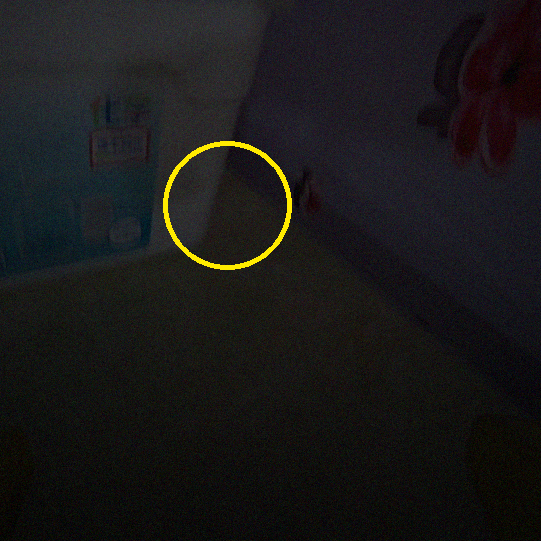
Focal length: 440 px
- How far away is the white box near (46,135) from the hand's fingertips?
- About 15.5 centimetres.
